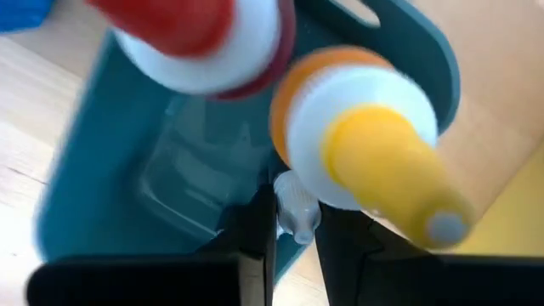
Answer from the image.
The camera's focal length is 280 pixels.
Q: Are the camera and the small white-capped bottle near (297,211) more than 20 centimeters apart? Reply YES or NO.
A: NO.
Q: Tell me the distance between the camera and the point at (346,81). In cm, please.
A: About 5 centimeters.
Q: When you look at this picture and think about how far things are from the camera, which would you say is nearer, the squeeze bottles near (383,153) or the point at (514,208)?
A: The squeeze bottles near (383,153).
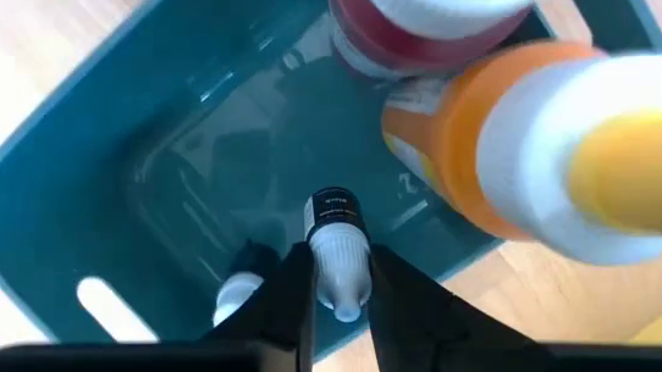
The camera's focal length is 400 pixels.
Q: Are the camera and the point at (607,288) more than 10 centimeters apart? Reply YES or NO.
A: YES.
Q: Tell me the distance between the camera and the point at (623,328). In cm, please.
A: About 17 centimeters.
Q: When you look at this picture and think about how far things are from the camera, which would you say is nearer, the small white-capped bottle near (336,249) or the red squeeze bottle near (430,22)?
A: The red squeeze bottle.
